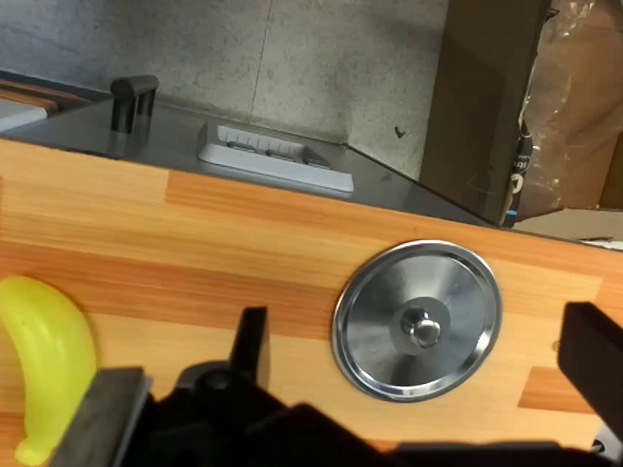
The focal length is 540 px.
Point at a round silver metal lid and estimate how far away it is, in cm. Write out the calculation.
Pixel: (418, 309)
Endpoints: (337, 360), (495, 281)
Span in pixels = sqrt((495 - 337)^2 + (360 - 281)^2) = 177 px
True span ≈ 10.0 cm
Depth = focal length * true span / span in pixels = 540 * 10.0 / 177 = 30.5 cm
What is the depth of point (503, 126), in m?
0.593
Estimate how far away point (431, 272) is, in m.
0.295
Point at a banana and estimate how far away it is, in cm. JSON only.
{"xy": [43, 320], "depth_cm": 24.1}
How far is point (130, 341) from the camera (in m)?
0.275
